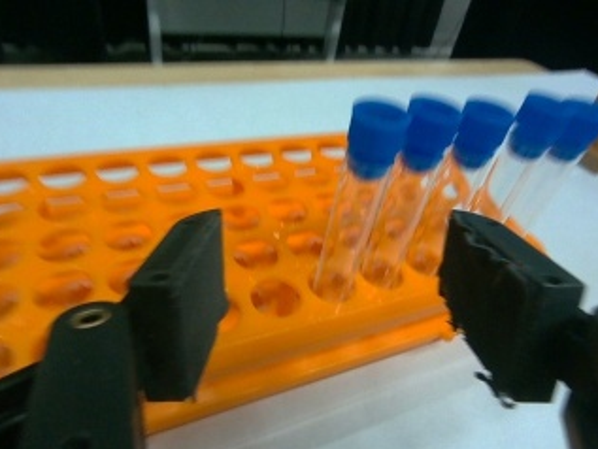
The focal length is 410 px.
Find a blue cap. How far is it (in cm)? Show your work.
Pixel: (485, 121)
Edges: (462, 165), (493, 103)
Apparent span = √((493 - 462)² + (165 - 103)²) = 69 px
True span ≈ 2.1 cm
Distance from the camera = focal length · true span / apparent span = 410 · 2.1 / 69 = 12.5 cm
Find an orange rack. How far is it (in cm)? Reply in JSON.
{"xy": [49, 227], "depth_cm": 15.9}
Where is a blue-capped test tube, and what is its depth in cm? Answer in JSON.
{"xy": [380, 119], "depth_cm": 11.0}
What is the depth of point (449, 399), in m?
0.180
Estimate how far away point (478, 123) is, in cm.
12.5
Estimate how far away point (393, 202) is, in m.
0.140
